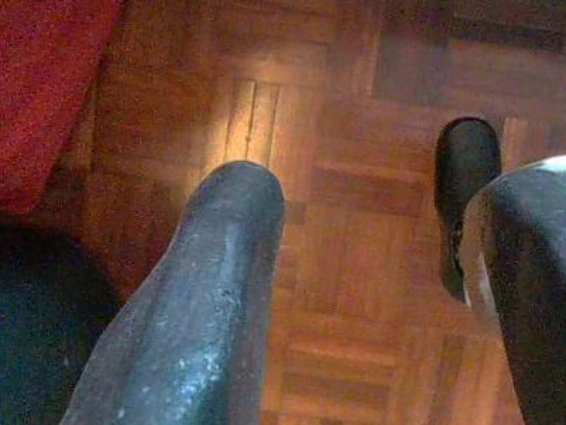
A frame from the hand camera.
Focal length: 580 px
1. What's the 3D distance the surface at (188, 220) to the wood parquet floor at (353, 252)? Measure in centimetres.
around 59 cm
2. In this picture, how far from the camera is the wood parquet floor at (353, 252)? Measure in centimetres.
around 66 cm
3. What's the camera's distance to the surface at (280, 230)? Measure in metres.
around 0.10 m
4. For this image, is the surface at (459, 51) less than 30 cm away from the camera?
no
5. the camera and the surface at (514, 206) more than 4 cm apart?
yes
